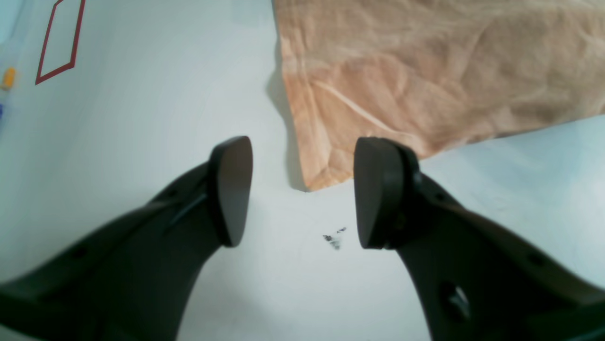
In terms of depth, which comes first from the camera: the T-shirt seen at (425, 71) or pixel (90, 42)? Checking the T-shirt seen at (425, 71) against pixel (90, 42), the one with less depth is the T-shirt seen at (425, 71).
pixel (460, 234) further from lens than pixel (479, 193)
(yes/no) no
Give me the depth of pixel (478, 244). The camera depth at pixel (478, 244) is 0.060 m.
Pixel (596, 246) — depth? Along the camera's viewing axis, pixel (596, 246) is 0.149 m out.
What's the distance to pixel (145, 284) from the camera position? In camera coordinates, pixel (145, 284) has a depth of 0.063 m.
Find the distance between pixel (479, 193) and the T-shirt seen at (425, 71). The distance from pixel (479, 193) to the T-shirt seen at (425, 71) is 0.097 m.
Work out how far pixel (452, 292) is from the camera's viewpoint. Pixel (452, 292) sits 0.070 m from the camera.
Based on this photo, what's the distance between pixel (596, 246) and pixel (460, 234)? The direct distance between pixel (596, 246) and pixel (460, 234) works out to 0.159 m.
